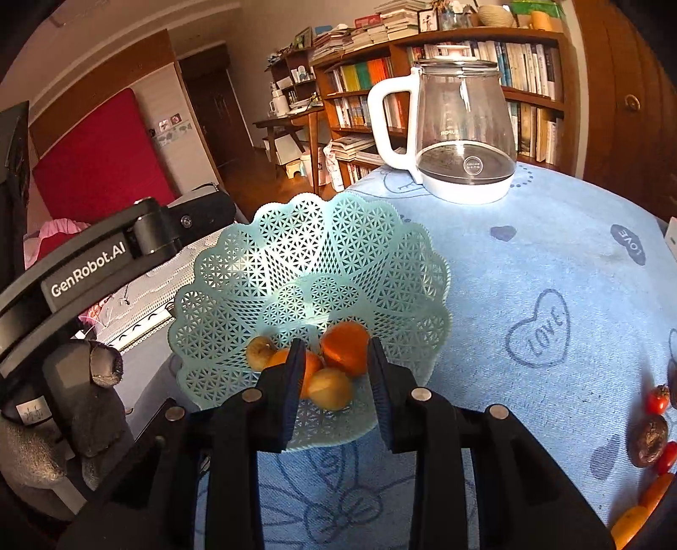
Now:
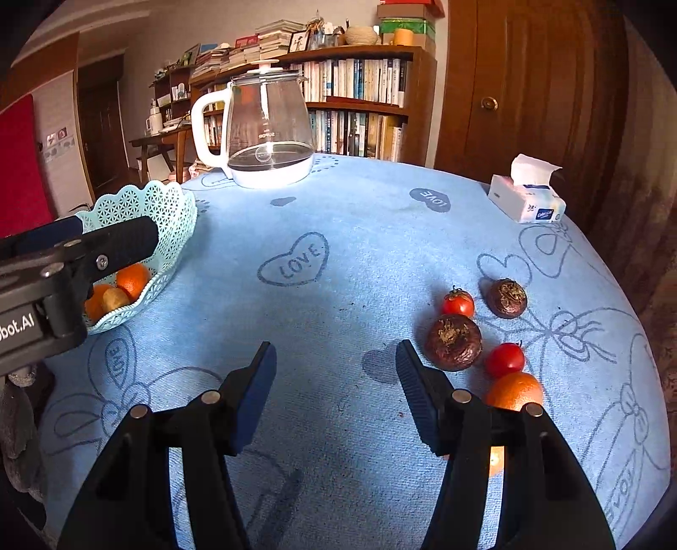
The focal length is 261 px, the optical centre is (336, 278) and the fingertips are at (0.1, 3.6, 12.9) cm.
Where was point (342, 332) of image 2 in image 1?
[582, 428]
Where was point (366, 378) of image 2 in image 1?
[590, 476]
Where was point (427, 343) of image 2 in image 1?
[635, 442]
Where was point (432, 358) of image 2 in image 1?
[634, 459]
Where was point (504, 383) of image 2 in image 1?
out of view
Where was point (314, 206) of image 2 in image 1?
[537, 245]
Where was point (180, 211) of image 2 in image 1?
[399, 244]
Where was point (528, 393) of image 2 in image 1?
out of view
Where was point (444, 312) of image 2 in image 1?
[650, 410]
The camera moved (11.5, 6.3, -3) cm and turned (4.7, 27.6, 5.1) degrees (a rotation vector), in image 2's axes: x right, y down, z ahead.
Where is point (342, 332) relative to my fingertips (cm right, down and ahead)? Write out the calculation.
Same point in image 1: (582, 428)
Lens distortion: too large to triangulate
Depth ~ 18.6 cm
Right of the camera = (x - centre x) * depth / focal length = (342 - 336) * 18.6 / 261 = 0.4 cm
Down from the camera = (y - centre y) * depth / focal length = (332 - 278) * 18.6 / 261 = 3.8 cm
Offset = (right, down, depth) - fingertips = (0.4, 3.8, 18.6) - (0.1, 3.6, 12.9) = (0.3, 0.2, 5.7) cm
Would closing now pinch that exact spot? no
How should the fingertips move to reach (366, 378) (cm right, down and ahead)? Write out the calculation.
Same point in image 1: (590, 476)
Lens distortion: too large to triangulate
Depth ~ 15.9 cm
Right of the camera ~ 2.0 cm
Down from the camera ~ 6.5 cm
Offset = (right, down, depth) - fingertips = (2.0, 6.5, 15.9) - (0.1, 3.6, 12.9) = (1.9, 2.9, 3.0) cm
Would closing now pinch that exact spot? no
